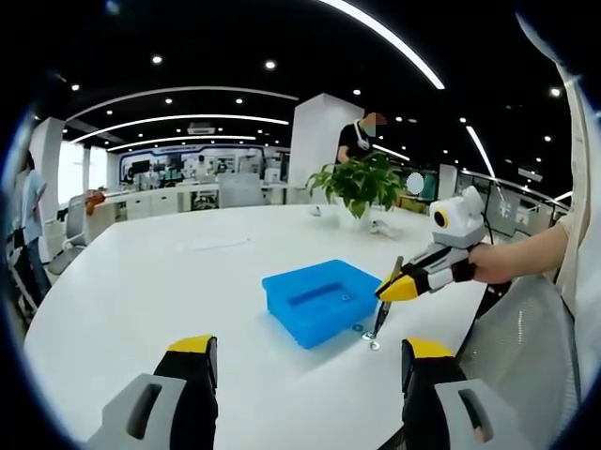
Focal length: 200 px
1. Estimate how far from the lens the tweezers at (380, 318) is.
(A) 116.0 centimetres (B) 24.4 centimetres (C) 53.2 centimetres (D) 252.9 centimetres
B
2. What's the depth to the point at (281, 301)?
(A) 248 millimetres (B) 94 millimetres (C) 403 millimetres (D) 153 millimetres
A
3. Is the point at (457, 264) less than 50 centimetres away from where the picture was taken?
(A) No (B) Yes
B
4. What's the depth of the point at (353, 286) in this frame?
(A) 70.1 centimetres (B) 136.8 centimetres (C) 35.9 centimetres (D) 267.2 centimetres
C
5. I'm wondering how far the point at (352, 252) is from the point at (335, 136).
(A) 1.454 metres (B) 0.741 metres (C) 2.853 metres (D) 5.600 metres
C
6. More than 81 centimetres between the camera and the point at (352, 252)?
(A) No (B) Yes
A
